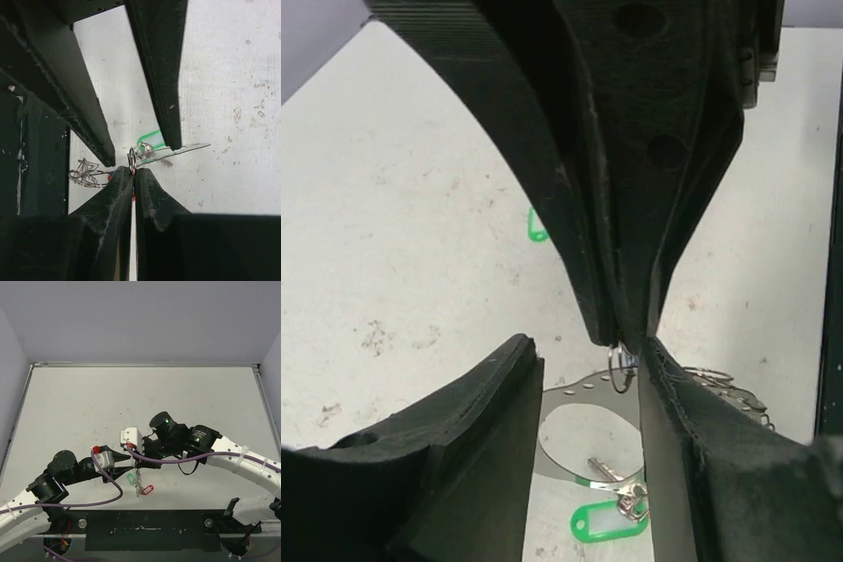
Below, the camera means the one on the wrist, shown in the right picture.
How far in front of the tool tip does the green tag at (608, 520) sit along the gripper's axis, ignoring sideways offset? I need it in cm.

Estimated 0.7 cm.

